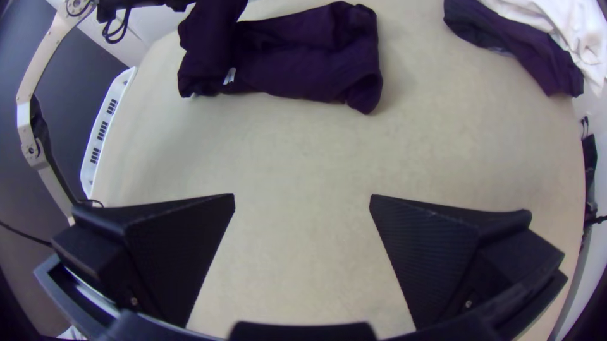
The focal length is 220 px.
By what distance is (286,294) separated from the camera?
0.206 meters

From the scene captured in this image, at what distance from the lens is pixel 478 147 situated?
0.188 meters

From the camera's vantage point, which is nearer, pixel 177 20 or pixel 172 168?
pixel 172 168

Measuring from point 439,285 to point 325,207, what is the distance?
0.602 feet

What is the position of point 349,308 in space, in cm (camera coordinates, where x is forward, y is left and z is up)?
(17.9, -4.9, -17.4)

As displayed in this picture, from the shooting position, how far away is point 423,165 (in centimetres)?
20.7

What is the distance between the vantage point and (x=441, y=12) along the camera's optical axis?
0.262 meters

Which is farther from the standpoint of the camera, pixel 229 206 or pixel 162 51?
pixel 162 51

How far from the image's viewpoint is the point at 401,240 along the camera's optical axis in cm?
7.5

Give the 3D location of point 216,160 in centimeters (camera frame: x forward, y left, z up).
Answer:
(30.6, 13.1, -2.3)

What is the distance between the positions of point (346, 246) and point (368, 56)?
0.715ft

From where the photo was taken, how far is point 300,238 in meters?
0.226

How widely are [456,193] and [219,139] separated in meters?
0.325

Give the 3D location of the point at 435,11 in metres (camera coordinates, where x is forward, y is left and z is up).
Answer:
(0.266, -0.223, 0.227)

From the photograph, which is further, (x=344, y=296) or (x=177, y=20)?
(x=177, y=20)

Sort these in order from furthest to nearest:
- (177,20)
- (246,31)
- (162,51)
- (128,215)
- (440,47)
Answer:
(177,20) > (162,51) > (246,31) > (440,47) > (128,215)

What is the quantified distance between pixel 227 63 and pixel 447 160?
0.331 meters

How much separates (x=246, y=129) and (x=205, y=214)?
237 millimetres

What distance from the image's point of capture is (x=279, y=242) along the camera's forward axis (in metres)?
0.232

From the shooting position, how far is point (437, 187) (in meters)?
0.194

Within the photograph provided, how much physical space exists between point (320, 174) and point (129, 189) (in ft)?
1.487

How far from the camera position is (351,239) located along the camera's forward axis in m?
0.208

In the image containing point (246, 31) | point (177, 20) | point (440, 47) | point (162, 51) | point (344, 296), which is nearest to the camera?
point (344, 296)
